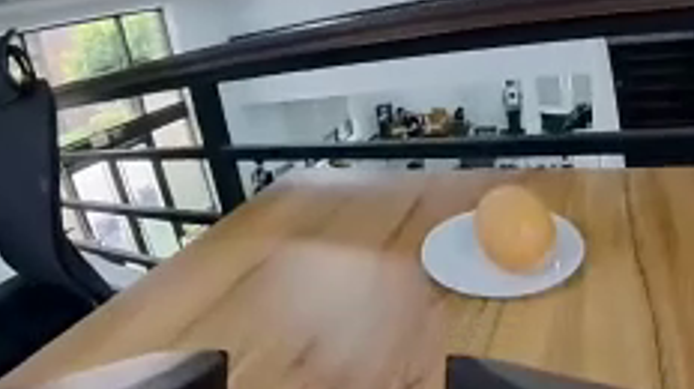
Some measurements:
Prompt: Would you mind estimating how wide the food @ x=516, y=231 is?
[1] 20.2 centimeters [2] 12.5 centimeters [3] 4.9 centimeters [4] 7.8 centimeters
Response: 4

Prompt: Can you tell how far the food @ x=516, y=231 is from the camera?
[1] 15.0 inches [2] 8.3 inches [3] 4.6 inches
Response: 1

